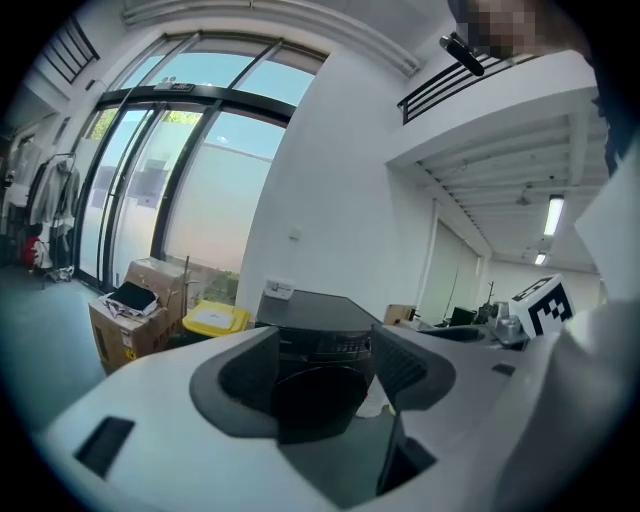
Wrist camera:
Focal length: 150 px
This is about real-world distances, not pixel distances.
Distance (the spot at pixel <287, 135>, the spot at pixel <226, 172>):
72 centimeters
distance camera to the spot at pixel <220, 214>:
128 centimeters
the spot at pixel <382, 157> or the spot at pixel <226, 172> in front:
The spot at pixel <226, 172>
